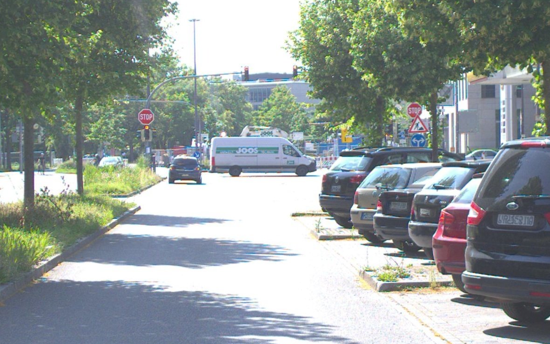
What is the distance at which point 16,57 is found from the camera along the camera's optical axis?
734 inches

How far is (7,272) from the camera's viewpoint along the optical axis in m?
16.7

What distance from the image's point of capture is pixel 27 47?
18.6 metres

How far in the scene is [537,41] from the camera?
63.2 feet

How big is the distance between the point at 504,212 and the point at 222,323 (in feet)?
8.64

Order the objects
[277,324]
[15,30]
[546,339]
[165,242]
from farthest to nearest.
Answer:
1. [165,242]
2. [15,30]
3. [277,324]
4. [546,339]

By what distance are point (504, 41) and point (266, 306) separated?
5.40 metres

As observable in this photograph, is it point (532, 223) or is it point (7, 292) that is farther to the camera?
point (7, 292)

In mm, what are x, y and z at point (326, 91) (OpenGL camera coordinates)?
(1394, 2140, -42796)

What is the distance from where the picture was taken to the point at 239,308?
604 inches

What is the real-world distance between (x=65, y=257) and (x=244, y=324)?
7560 mm

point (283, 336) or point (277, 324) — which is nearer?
point (283, 336)

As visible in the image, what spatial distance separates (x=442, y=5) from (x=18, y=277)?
655cm

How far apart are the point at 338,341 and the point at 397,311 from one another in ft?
8.46

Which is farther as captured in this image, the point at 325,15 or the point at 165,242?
the point at 325,15

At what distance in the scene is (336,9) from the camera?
135ft

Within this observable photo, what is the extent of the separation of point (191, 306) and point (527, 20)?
6.05 meters

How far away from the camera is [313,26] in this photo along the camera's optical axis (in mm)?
42211

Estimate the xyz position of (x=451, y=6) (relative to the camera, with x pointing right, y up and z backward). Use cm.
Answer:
(221, 205, -1995)

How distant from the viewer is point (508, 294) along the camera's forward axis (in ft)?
46.2

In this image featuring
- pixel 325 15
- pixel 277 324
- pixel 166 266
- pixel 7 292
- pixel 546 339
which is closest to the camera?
pixel 546 339

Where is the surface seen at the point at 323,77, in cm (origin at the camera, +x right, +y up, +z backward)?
(131, 251, -4275)

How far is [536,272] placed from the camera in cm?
1328
